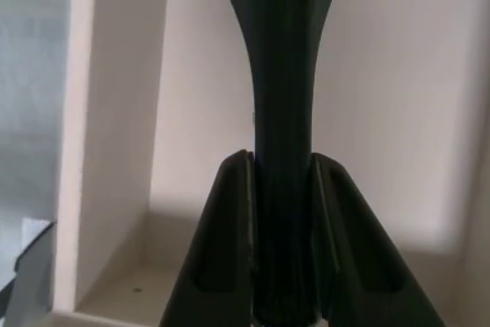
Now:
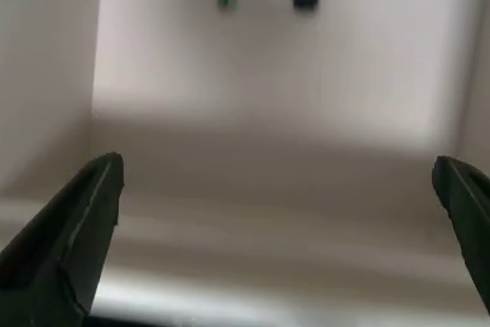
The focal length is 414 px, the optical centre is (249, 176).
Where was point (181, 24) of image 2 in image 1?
[223, 137]
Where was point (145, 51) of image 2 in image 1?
[193, 159]
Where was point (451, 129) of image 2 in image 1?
[460, 230]
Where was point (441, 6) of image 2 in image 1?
[450, 122]
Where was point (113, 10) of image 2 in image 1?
[167, 126]
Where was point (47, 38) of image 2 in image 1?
[118, 170]
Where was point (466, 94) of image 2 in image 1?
[473, 202]
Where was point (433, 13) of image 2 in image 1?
[443, 128]
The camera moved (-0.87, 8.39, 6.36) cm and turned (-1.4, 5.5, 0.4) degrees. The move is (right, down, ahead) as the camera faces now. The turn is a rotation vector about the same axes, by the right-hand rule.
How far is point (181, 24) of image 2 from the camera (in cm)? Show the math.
Match in image 1: (223, 137)
Lens distortion: small
With the camera's turn undone = (223, 137) rotated by (1.4, -5.5, -0.4) degrees = (182, 127)
Shift in y = 127 - 24 = 103 px
Pixels from centre = 127 - 176 = -49 px
Depth = (focal length × move down - pixels from centre × move ahead) / shift = (414 × 8.39 - (-49) × 6.36) / 103 = (3473.46 - (-311.64)) / 103 = 3785.1 / 103 = 36.7 cm
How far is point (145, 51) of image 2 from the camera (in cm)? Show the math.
Match in image 1: (193, 159)
Lens distortion: small
With the camera's turn undone = (193, 159) rotated by (1.4, -5.5, -0.4) degrees = (152, 149)
Shift in y = 149 - 51 = 98 px
Pixels from centre = 149 - 176 = -27 px
Depth = (focal length × move down - pixels from centre × move ahead) / shift = (414 × 8.39 - (-27) × 6.36) / 98 = (3473.46 - (-171.72)) / 98 = 3645.18 / 98 = 37.2 cm
